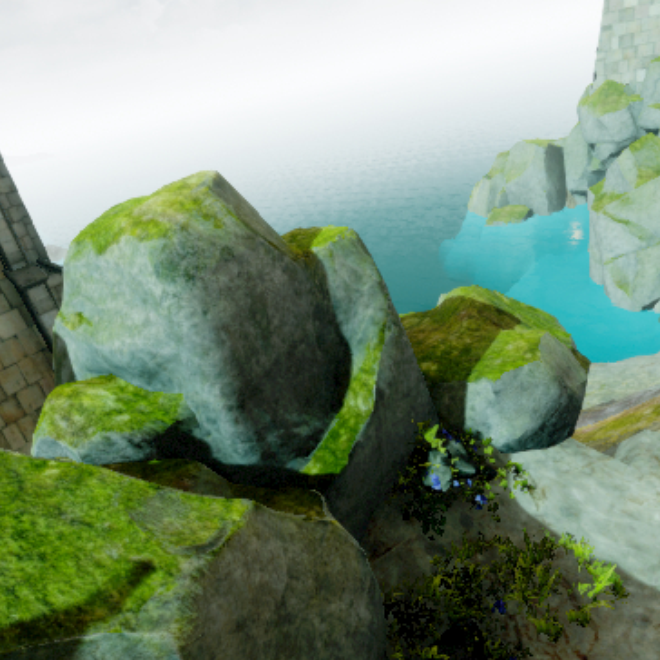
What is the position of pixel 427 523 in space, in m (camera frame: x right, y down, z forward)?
(1.19, 2.36, 6.82)

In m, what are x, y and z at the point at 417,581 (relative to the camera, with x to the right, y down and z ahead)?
(0.99, 2.81, 6.23)

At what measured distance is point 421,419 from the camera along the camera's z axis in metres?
7.46

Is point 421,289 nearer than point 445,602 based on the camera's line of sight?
No

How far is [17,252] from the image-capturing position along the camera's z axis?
684 inches

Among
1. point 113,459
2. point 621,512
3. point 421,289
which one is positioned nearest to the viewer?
point 113,459

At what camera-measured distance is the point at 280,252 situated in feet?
20.9

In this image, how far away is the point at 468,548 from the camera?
21.6 feet

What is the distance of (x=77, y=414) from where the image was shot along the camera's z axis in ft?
18.2

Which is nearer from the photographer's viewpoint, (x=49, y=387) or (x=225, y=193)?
(x=225, y=193)

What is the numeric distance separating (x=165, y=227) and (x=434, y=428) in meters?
4.02

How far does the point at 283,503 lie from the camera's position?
5360mm

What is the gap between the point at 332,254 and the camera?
685 cm

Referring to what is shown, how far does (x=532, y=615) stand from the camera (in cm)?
616

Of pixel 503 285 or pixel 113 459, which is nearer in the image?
pixel 113 459

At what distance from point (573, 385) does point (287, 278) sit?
4.69m

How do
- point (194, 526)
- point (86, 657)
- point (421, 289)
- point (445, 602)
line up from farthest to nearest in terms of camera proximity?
point (421, 289) > point (445, 602) > point (194, 526) > point (86, 657)

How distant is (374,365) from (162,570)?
386 centimetres

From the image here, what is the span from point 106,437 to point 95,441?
0.31 ft

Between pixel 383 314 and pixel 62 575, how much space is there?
4533 millimetres

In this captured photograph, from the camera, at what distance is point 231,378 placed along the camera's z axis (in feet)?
19.1

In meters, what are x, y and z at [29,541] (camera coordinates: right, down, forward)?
(-1.76, 1.26, 3.46)

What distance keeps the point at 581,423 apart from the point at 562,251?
90.3 feet
